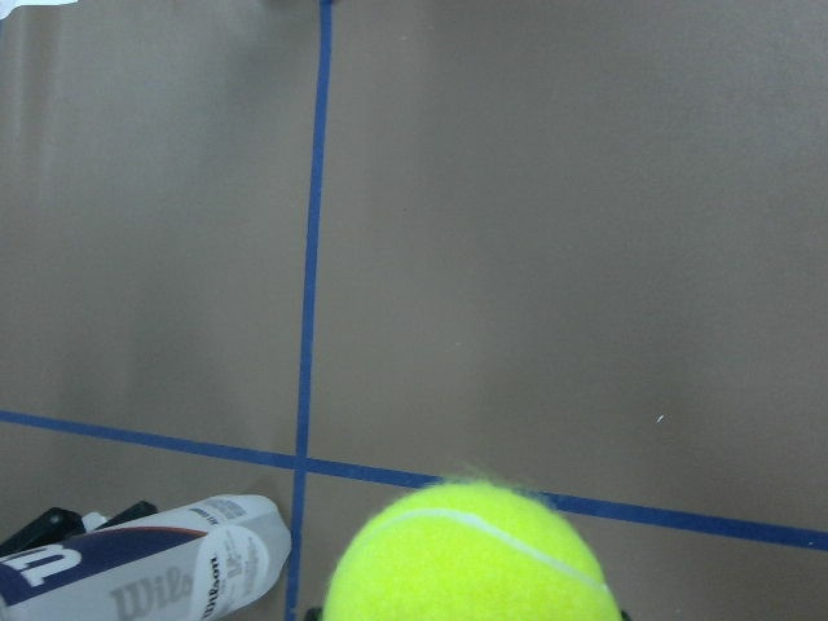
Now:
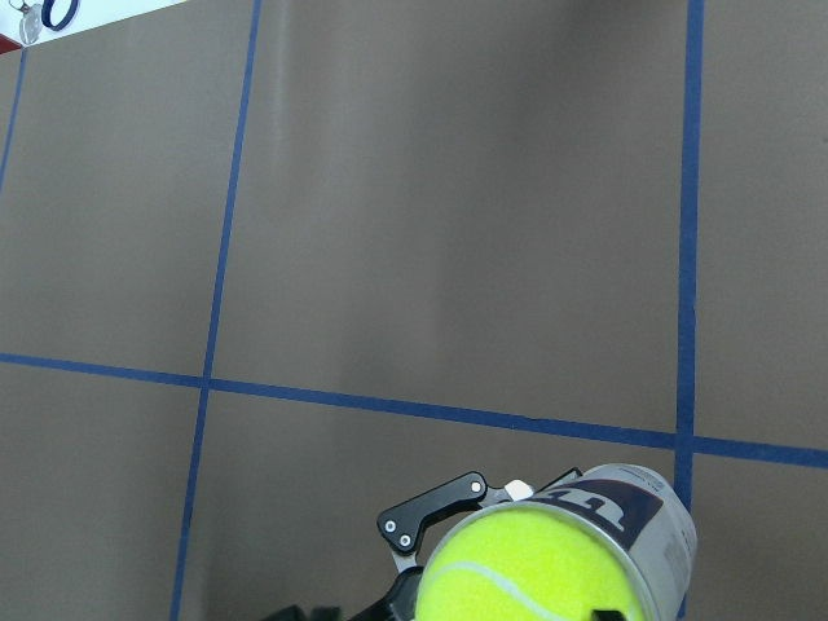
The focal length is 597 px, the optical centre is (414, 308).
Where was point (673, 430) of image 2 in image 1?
[293, 453]
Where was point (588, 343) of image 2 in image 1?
[238, 378]
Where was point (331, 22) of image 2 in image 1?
[53, 67]
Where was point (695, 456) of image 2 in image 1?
[308, 475]
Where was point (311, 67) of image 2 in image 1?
[37, 110]
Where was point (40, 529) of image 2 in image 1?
out of view
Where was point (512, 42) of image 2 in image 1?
[191, 100]
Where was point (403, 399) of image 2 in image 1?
[104, 425]
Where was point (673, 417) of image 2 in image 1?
[293, 442]
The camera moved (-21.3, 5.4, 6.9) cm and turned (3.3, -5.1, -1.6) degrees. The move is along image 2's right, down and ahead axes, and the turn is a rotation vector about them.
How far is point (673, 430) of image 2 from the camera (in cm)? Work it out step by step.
Same point in image 1: (293, 453)
Lens distortion: small
Corrected for the turn = (293, 453) rotated by (-3.3, 5.1, 1.6) degrees = (342, 485)
Parallax in x = 342 − 673 = -331 px
Pixels from centre = 342 − 414 = -72 px
Depth = (focal length × move right − pixels from centre × move ahead) / parallax = (597 × (-21.3) − (-72) × 6.9) / (-331) = (-12716.1 − (-496.8)) / (-331) = -12219.3 / (-331) = 36.9 cm
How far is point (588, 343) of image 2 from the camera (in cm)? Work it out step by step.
Same point in image 1: (238, 378)
Lens distortion: small
Corrected for the turn = (238, 378) rotated by (-3.3, 5.1, 1.6) degrees = (291, 407)
Parallax in x = 291 − 588 = -297 px
Pixels from centre = 291 − 414 = -123 px
Depth = (focal length × move right − pixels from centre × move ahead) / parallax = (597 × (-21.3) − (-123) × 6.9) / (-297) = (-12716.1 − (-848.7)) / (-297) = -11867.4 / (-297) = 40.0 cm
